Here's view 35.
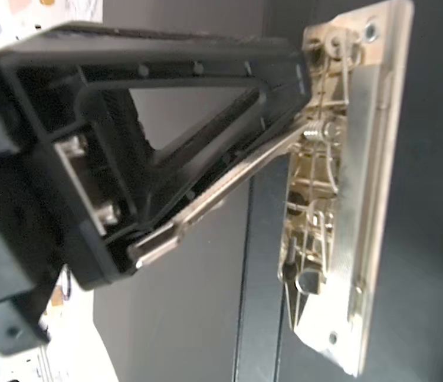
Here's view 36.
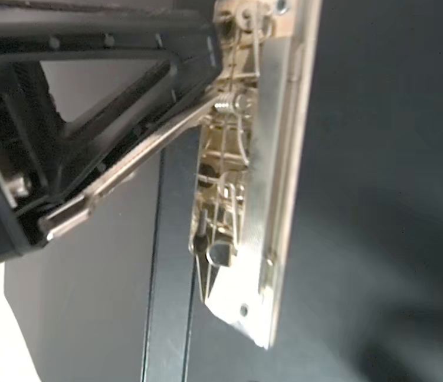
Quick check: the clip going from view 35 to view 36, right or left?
left
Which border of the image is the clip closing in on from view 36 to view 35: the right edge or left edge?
right edge
